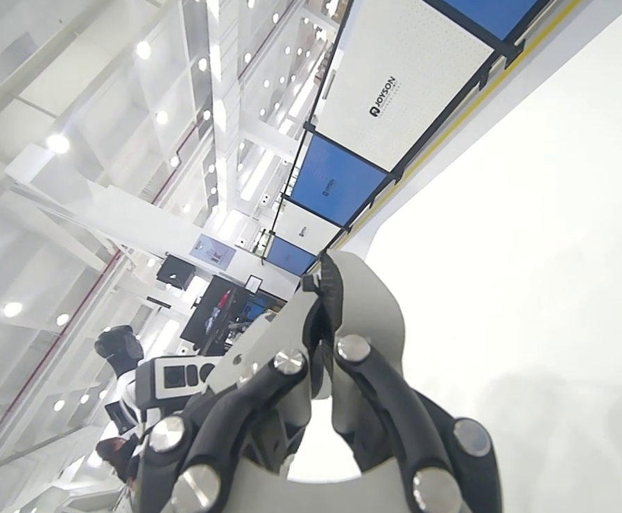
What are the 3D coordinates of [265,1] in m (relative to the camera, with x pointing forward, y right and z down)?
(6.024, -0.772, -4.568)

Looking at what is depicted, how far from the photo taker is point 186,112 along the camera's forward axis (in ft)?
18.875

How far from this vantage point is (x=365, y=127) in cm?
278.6

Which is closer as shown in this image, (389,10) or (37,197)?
(389,10)

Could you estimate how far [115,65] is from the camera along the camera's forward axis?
13.696 ft

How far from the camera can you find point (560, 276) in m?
0.209

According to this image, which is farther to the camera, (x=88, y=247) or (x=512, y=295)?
(x=88, y=247)

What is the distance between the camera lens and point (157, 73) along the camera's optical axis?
492.1 centimetres

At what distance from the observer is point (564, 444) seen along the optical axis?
0.507ft

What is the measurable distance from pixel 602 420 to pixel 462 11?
2421mm

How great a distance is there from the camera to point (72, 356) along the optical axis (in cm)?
527.7

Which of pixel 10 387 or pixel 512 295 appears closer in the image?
pixel 512 295

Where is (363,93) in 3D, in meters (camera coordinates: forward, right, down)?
(2.560, 0.437, -1.282)

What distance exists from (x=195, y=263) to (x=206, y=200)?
2.205m

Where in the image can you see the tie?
(310, 281)

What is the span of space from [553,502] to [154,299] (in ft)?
19.824

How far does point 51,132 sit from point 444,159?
14.140 feet

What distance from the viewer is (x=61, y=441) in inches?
214.71
